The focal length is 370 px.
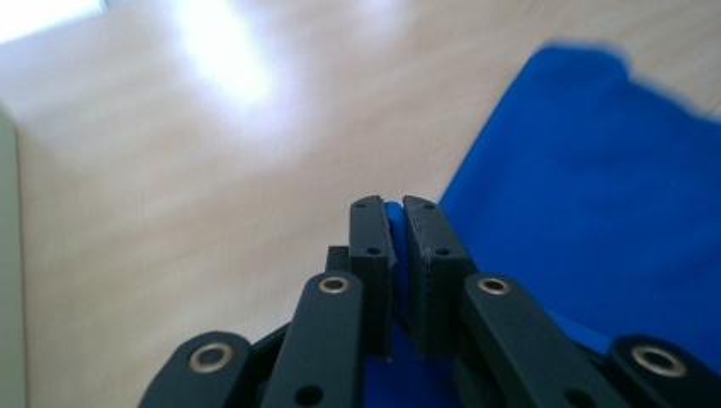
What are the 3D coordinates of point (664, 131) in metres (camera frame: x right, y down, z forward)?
(0.156, -0.037, 0.187)

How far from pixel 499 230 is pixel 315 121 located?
4.50 inches

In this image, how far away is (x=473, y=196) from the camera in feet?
0.566

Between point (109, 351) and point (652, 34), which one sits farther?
point (652, 34)

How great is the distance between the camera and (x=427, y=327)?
0.079 m

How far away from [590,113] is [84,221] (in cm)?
26.8

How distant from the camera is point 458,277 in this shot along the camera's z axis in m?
0.078

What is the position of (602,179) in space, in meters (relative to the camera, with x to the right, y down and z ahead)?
(0.116, -0.011, 0.174)

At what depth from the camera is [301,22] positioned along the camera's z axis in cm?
27.8

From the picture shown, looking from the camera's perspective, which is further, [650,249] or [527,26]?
[527,26]

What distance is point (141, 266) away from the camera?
0.159 metres

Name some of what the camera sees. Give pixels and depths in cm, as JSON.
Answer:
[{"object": "cloth", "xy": [596, 196], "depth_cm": 16.9}]

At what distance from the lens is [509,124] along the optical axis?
19.8cm

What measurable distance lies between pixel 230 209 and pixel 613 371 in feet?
0.513

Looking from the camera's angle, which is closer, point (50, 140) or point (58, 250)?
point (58, 250)

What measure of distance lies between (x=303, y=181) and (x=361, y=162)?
0.101 ft

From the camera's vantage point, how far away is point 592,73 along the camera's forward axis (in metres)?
0.218

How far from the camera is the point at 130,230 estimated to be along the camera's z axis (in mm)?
171
